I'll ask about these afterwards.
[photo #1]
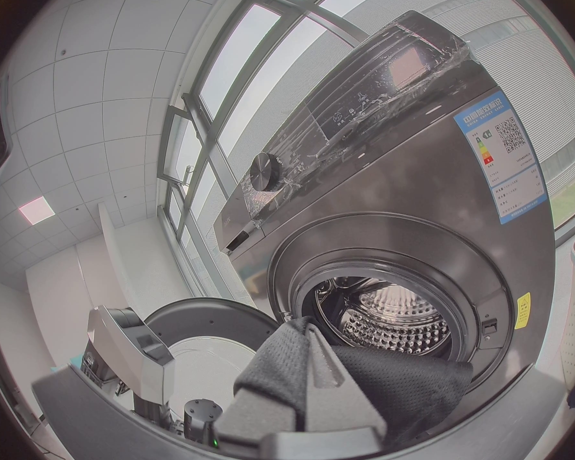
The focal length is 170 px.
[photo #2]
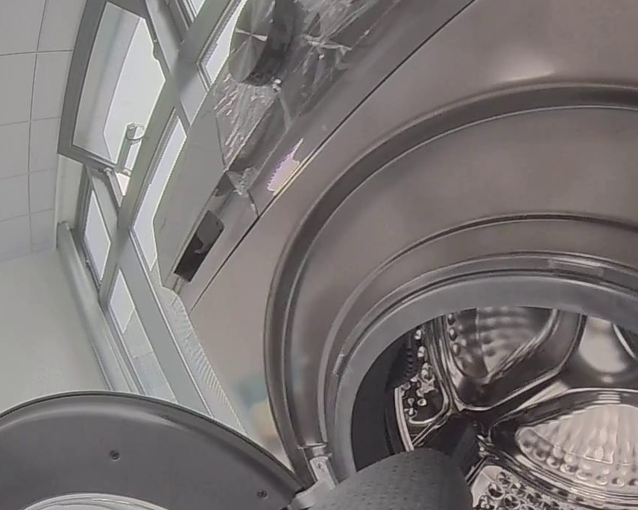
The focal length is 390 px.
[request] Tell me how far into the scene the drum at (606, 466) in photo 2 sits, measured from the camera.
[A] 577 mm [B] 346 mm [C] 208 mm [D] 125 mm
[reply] [B]
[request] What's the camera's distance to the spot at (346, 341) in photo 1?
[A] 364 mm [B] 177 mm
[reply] [A]
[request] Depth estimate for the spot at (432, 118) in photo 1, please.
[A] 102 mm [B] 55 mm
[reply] [A]
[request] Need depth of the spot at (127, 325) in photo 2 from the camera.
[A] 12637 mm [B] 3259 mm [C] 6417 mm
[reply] [B]
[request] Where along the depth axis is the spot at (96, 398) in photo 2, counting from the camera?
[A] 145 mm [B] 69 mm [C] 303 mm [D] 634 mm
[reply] [C]
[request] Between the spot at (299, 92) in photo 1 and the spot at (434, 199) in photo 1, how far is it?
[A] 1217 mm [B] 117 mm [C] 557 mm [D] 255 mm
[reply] [A]
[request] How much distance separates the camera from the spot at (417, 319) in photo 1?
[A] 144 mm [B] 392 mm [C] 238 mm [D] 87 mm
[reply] [B]
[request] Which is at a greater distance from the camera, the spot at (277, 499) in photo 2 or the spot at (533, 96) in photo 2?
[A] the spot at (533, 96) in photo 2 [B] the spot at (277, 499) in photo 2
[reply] [B]
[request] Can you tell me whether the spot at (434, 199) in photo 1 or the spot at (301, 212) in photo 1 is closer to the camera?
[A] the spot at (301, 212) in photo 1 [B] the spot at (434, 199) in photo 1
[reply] [B]
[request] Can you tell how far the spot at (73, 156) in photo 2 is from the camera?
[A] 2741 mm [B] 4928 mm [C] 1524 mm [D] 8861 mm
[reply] [A]
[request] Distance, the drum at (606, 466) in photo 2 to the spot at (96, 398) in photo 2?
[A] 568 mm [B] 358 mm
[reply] [A]
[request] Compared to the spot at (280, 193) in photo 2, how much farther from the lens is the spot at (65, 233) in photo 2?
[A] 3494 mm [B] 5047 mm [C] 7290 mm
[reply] [A]
